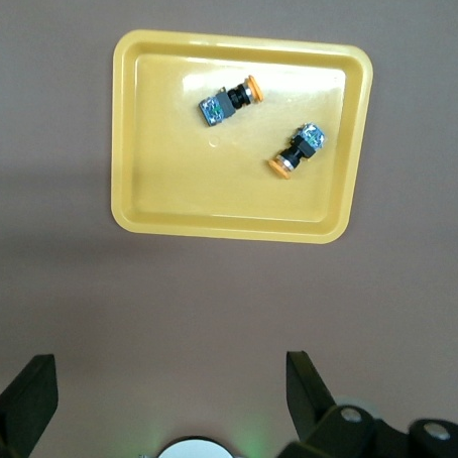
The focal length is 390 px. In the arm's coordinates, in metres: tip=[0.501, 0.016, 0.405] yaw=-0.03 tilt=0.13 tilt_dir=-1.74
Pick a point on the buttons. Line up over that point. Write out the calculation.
Buttons: pixel (228, 99)
Where the gripper would land: (192, 190)
Gap right in the picture ~ 0.048 m
Gap up in the picture ~ 0.125 m
Picture right, in the arm's axes = (cos(yaw), sin(yaw)) = (cos(-0.03), sin(-0.03)) = (1.000, -0.030)
Picture up, in the arm's axes = (-sin(yaw), cos(yaw)) = (0.030, 1.000)
Move = gap right * picture right + gap up * picture up = 0.048 * (1.000, -0.030) + 0.125 * (0.030, 1.000) = (0.052, 0.124) m
Target = tip + move = (0.501, 0.016) + (0.052, 0.124) = (0.553, 0.140) m
Length of the move = sqrt(0.052**2 + 0.124**2) = 0.134 m
Lined up already (within 0.02 m)? 0.134 >= 0.02, so no
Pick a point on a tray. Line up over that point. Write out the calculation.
Tray: pixel (166, 165)
Where the gripper would land: (192, 190)
Gap right in the picture ~ -0.036 m
Gap up in the picture ~ 0.035 m
Picture right, in the arm's axes = (cos(yaw), sin(yaw)) = (cos(-0.03), sin(-0.03)) = (1.000, -0.030)
Picture up, in the arm's axes = (-sin(yaw), cos(yaw)) = (0.030, 1.000)
Move = gap right * picture right + gap up * picture up = -0.036 * (1.000, -0.030) + 0.035 * (0.030, 1.000) = (-0.035, 0.036) m
Target = tip + move = (0.501, 0.016) + (-0.035, 0.036) = (0.466, 0.052) m
Length of the move = sqrt((-0.035)**2 + 0.036**2) = 0.050 m
Lined up already (within 0.02 m)? 0.050 >= 0.02, so no
